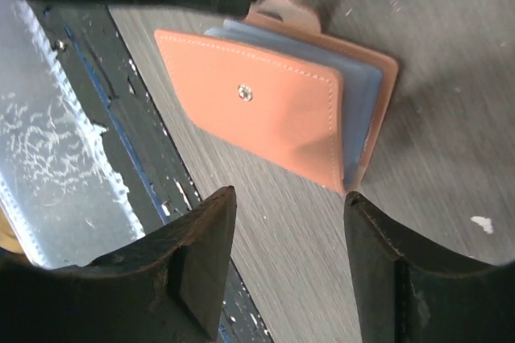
Please report the distance between the lens and the card holder at (284,88). Measure in cm. Answer in a sentence.
Answer:
From the lens, the card holder at (284,88) is about 15.0 centimetres away.
Could you tell me how far to the left or right the card holder at (284,88) is from the fingers (cm)? Answer in a sentence.
Answer:
Compared with the fingertips, the card holder at (284,88) sits off to the side by 0.2 centimetres left.
